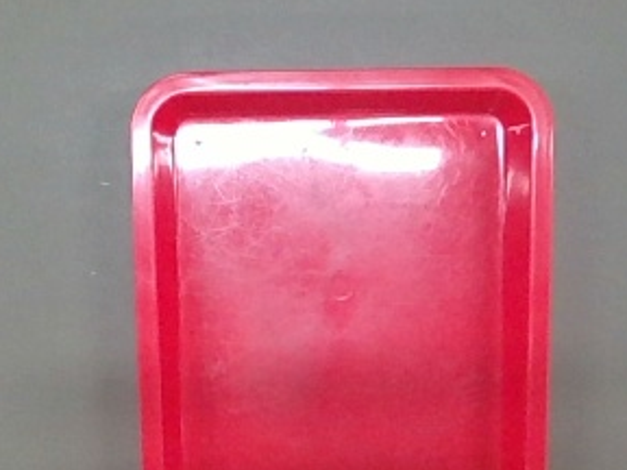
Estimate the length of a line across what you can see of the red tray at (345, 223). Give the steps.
Real size ≈ 26.4 cm
Edge pixels: (138, 330), (547, 323)
Apparent size = √((547 − 138)² + (330 − 323)²) = 409 px
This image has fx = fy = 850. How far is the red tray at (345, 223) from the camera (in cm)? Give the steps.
Distance = focal length × real size ÷ apparent size = 850 × 26.4 ÷ 409 = 54.9 cm
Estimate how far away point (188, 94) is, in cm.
52.3
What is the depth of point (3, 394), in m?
0.576
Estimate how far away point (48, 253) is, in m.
0.564
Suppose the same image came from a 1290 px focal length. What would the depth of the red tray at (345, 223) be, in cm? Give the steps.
Distance = focal length × real size ÷ apparent size = 1290 × 26.4 ÷ 409 = 83.3 cm
